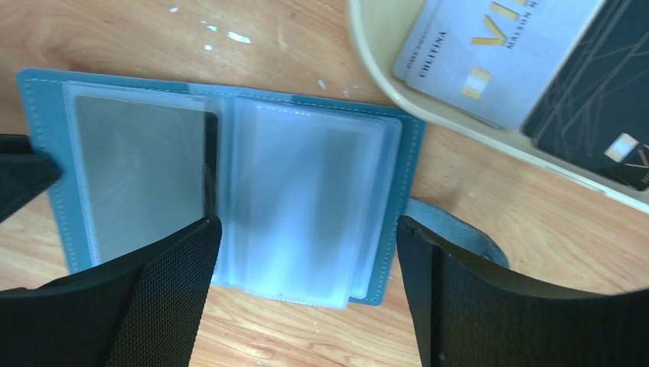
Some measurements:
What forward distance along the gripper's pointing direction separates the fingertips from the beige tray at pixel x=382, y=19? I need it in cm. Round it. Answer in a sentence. Along the gripper's pointing direction, the beige tray at pixel x=382, y=19 lies ahead of the fingertips by 5 cm.
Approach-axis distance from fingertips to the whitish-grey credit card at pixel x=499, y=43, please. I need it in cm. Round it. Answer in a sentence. The axial distance from the jaws to the whitish-grey credit card at pixel x=499, y=43 is 4 cm.
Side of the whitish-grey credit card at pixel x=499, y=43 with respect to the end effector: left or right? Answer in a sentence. To line up with the whitish-grey credit card at pixel x=499, y=43, the gripper must shift right.
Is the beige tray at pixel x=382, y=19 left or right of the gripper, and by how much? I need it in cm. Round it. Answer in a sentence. The left/right gap between the gripper fingers and the beige tray at pixel x=382, y=19 measures 3 cm to the right.
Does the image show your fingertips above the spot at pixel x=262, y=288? Yes.
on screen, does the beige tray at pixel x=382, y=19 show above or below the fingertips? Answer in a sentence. The beige tray at pixel x=382, y=19 appears above the fingertips in the photo.
